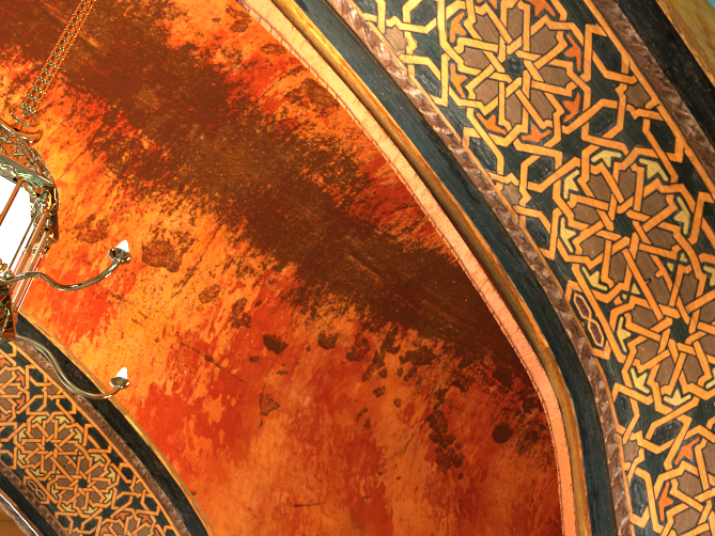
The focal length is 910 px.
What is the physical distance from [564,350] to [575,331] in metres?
0.09

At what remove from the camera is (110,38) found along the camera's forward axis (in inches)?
190

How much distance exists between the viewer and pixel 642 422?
3003 mm

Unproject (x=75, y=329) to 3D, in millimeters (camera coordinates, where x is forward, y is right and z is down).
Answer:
(4855, -1329, 312)

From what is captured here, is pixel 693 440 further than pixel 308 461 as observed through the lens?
No

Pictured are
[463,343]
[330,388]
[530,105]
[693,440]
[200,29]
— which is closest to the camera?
[693,440]

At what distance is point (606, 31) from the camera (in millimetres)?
3088

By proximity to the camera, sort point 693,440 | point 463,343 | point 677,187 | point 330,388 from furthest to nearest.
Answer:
point 463,343, point 330,388, point 677,187, point 693,440

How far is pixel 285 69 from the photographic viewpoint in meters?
4.80

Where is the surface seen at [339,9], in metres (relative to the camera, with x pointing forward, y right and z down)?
(3.49, -0.07, -0.94)

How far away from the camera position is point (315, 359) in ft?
18.3

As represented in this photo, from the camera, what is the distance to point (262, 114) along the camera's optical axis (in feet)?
16.6

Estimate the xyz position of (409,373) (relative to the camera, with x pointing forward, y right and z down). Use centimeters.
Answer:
(587, 34, 67)

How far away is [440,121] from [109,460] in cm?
260

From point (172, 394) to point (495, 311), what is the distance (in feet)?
6.90

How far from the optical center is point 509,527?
6.09 meters

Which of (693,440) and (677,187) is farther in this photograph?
(677,187)

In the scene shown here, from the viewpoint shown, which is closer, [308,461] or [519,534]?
[308,461]

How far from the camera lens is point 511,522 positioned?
20.1ft

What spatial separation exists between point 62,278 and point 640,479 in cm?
318

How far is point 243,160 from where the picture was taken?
5.21 m

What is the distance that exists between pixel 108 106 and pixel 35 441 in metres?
1.75

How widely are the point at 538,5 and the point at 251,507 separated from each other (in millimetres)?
2972
